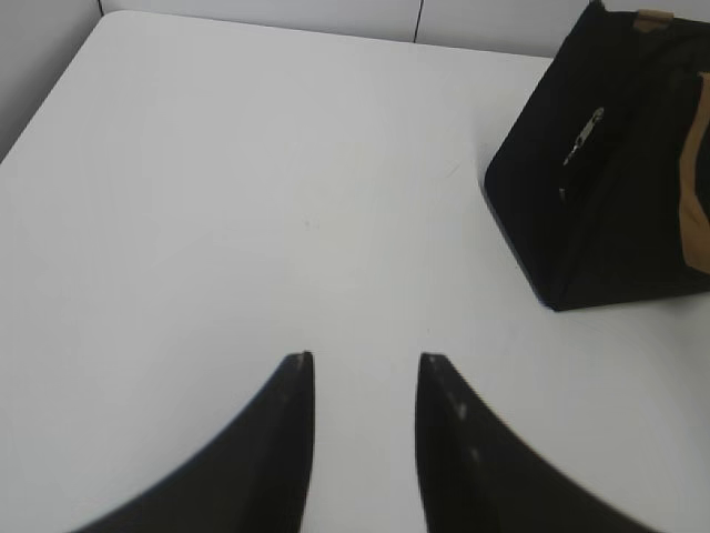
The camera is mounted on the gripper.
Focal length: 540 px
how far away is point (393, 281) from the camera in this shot 40.8 centimeters.
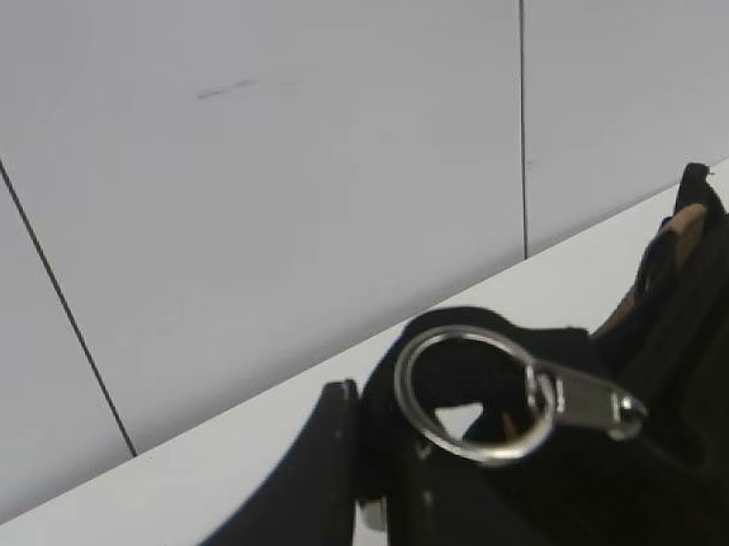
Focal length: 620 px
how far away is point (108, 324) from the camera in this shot 50.5 centimeters.
